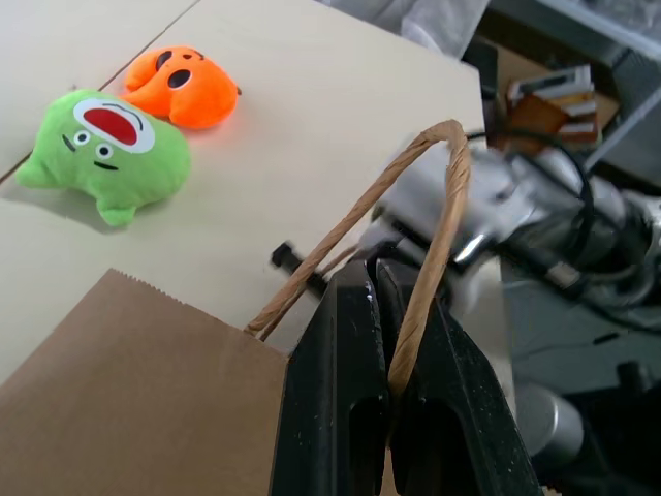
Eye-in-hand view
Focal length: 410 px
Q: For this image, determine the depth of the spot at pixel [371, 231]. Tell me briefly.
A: Estimated at 201mm.
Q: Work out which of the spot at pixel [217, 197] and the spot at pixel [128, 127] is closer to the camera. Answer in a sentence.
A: The spot at pixel [128, 127] is closest.
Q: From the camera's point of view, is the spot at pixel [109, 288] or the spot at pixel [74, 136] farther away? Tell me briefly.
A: Farther: the spot at pixel [74, 136]
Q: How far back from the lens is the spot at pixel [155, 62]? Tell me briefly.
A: Estimated at 336mm.
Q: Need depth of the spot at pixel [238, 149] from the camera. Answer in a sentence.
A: It's about 351mm away.
